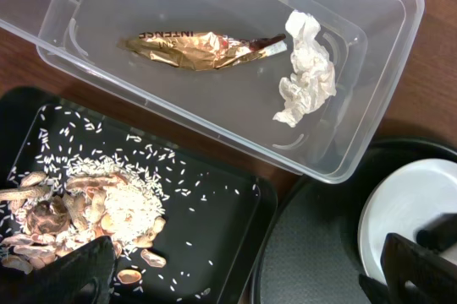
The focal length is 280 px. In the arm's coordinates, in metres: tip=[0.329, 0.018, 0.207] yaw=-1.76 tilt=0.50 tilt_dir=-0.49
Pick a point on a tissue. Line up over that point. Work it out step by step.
Tissue: pixel (305, 89)
Spot straight below the gripper: (220, 185)
Offset right in the image ~ 0.084 m
Offset up in the image ~ 0.103 m
Image right, in the arm's axes = (cos(yaw), sin(yaw)) = (cos(-1.76), sin(-1.76)) = (-0.188, -0.982)
Image up, in the arm's axes = (-sin(yaw), cos(yaw)) = (0.982, -0.188)
Move = offset right * image right + offset up * image up = 0.084 * (-0.188, -0.982) + 0.103 * (0.982, -0.188) = (0.085, -0.102) m
Goal = tip + move = (0.329, 0.018) + (0.085, -0.102) = (0.414, -0.084) m
Distance to move = sqrt(0.085**2 + (-0.102)**2) = 0.133 m
Already lined up (within 0.02 m)? 0.133 >= 0.02, so no
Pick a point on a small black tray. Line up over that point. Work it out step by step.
Small black tray: pixel (227, 225)
Spot straight below the gripper: (220, 185)
Offset right in the image ~ 0.009 m
Offset up in the image ~ -0.045 m
Image right, in the arm's axes = (cos(yaw), sin(yaw)) = (cos(-1.76), sin(-1.76)) = (-0.188, -0.982)
Image up, in the arm's axes = (-sin(yaw), cos(yaw)) = (0.982, -0.188)
Move = offset right * image right + offset up * image up = 0.009 * (-0.188, -0.982) + (-0.045) * (0.982, -0.188) = (-0.046, 0.000) m
Goal = tip + move = (0.329, 0.018) + (-0.046, 0.000) = (0.283, 0.018) m
Distance to move = sqrt((-0.046)**2 + 0.000**2) = 0.046 m
Already lined up (within 0.02 m)? 0.046 >= 0.02, so no
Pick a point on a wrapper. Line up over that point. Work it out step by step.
Wrapper: pixel (195, 51)
Spot straight below the gripper: (220, 185)
Offset right in the image ~ -0.028 m
Offset up in the image ~ 0.140 m
Image right, in the arm's axes = (cos(yaw), sin(yaw)) = (cos(-1.76), sin(-1.76)) = (-0.188, -0.982)
Image up, in the arm's axes = (-sin(yaw), cos(yaw)) = (0.982, -0.188)
Move = offset right * image right + offset up * image up = -0.028 * (-0.188, -0.982) + 0.140 * (0.982, -0.188) = (0.143, 0.001) m
Goal = tip + move = (0.329, 0.018) + (0.143, 0.001) = (0.472, 0.019) m
Distance to move = sqrt(0.143**2 + 0.001**2) = 0.143 m
Already lined up (within 0.02 m)? 0.143 >= 0.02, so no
